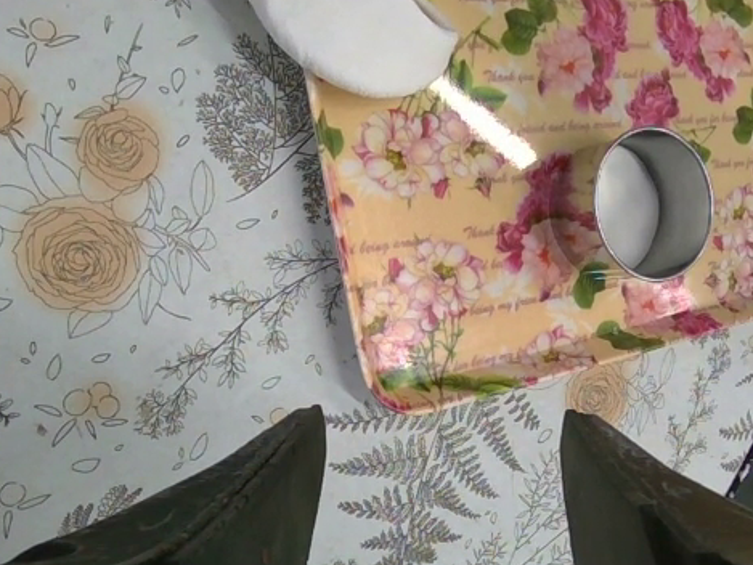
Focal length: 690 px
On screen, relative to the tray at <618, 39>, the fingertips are lower.
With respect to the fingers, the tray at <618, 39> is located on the right.
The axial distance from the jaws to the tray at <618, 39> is 25 centimeters.
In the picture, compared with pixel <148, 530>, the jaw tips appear higher.
